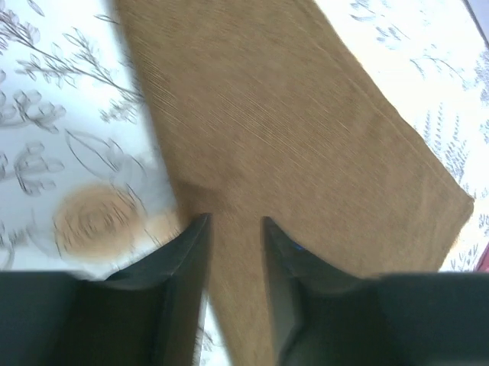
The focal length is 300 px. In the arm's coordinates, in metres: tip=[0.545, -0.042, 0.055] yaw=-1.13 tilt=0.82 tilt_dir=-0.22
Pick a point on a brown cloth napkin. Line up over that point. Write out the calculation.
Brown cloth napkin: at (273, 125)
Spot straight below the gripper: (213, 208)
Error right in the picture ≈ 0.041 m
Error up in the picture ≈ 0.045 m
Picture right, in the arm's axes = (cos(yaw), sin(yaw)) = (cos(-1.13), sin(-1.13)) = (0.427, -0.904)
Picture up, in the arm's axes = (-sin(yaw), cos(yaw)) = (0.904, 0.427)
Move = error right · picture right + error up · picture up = 0.041 · (0.427, -0.904) + 0.045 · (0.904, 0.427) = (0.058, -0.018) m
Target = tip + move = (0.545, -0.042) + (0.058, -0.018) = (0.603, -0.060) m
Length of the move = √(0.058² + (-0.018)²) = 0.061 m
Lined up already (within 0.02 m)? 0.061 ≥ 0.02, so no
